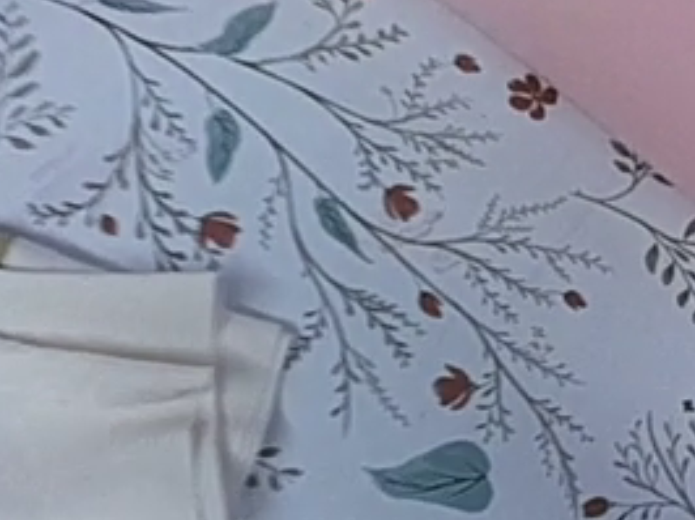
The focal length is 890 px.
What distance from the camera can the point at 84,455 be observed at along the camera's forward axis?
21.6cm

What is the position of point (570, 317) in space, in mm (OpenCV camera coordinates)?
(65, 17, 254)

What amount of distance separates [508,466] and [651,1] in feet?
0.428

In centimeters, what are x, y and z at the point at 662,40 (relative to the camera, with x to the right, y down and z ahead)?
(8.3, -6.0, 22.3)

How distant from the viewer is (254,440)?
225 mm

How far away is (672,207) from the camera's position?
274 mm

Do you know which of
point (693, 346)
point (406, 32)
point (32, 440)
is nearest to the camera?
point (32, 440)

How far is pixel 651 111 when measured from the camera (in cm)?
25.0

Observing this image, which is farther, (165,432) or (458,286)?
(458,286)

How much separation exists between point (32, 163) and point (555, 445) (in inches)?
6.55

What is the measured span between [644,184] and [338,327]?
0.113 metres

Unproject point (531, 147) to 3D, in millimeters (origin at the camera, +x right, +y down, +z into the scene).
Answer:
(57, -35, 271)

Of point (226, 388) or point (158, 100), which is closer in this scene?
point (226, 388)

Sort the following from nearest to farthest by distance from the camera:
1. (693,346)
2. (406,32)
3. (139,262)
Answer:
1. (139,262)
2. (693,346)
3. (406,32)

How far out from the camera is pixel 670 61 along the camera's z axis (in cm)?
22.8

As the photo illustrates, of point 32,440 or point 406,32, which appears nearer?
point 32,440

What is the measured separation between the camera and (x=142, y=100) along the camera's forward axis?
25.3 cm

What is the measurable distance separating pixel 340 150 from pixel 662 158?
0.328 feet

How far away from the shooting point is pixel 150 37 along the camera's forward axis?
26.1 cm

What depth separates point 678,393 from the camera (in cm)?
25.1

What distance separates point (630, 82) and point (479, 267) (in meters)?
0.071

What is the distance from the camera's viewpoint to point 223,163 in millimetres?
250

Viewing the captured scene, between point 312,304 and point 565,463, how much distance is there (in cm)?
8.3
